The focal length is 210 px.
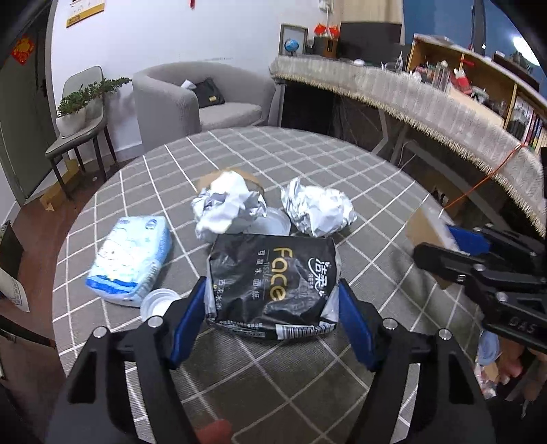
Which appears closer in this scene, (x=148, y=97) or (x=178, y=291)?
(x=178, y=291)

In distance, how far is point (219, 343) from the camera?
0.366ft

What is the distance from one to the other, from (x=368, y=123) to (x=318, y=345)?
150.8 centimetres

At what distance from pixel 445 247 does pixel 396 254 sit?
0.068 metres

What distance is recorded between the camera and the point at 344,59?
45.97 inches

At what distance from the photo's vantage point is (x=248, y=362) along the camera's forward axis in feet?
0.343

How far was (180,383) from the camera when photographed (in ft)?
0.291

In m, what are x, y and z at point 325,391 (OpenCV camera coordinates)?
(0.032, 0.097, 0.093)

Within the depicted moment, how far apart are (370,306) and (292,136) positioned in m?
0.326

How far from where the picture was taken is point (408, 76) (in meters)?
0.579

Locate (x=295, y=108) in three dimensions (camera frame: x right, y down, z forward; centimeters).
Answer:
(17.5, -87.3, 137.5)

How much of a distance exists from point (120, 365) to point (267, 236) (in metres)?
0.106

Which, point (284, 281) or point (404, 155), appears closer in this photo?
point (284, 281)

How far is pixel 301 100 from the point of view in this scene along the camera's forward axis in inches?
52.81

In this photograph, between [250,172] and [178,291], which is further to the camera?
[250,172]

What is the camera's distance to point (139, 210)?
0.613ft

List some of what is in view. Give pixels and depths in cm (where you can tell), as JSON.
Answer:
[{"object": "white lid", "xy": [159, 302], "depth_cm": 11.8}, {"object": "clear lid", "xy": [270, 221]}, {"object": "blue-white tissue pack", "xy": [131, 259], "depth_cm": 12.9}, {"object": "round grey checked table", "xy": [307, 160], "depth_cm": 28.2}]

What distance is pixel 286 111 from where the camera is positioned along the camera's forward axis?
1373 mm
